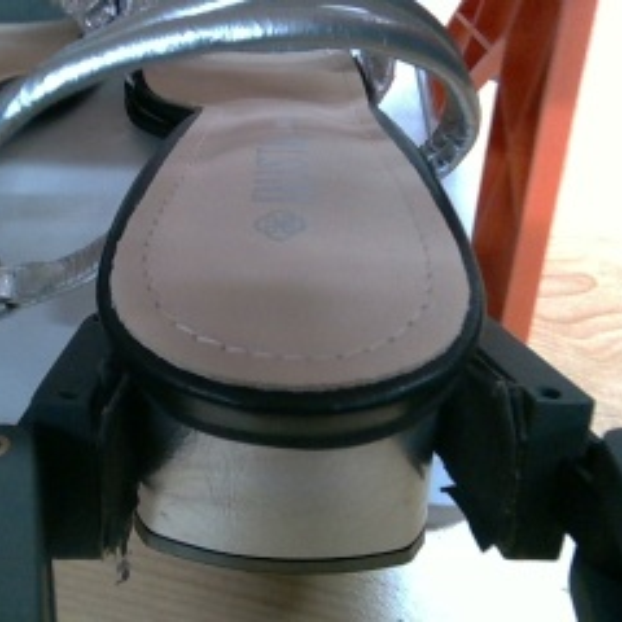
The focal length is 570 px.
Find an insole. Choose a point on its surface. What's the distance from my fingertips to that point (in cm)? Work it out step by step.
Where the fingertips would meet: at (279, 342), depth ≈ 11.2 cm
Insole: at (291, 278), depth ≈ 7.8 cm
Forward = object depth − fingertip depth = 7.8 − 11.2 = -3.4 cm
Right of the fingertips ≈ -0.1 cm
Down from the fingertips ≈ -1.1 cm
Total distance = √(forward² + right² + down²) = √((-3.4)² + (-0.1)² + (-1.1)²) = 3.6 cm
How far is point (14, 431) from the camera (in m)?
0.07
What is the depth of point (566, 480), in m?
0.07
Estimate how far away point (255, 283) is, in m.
0.08
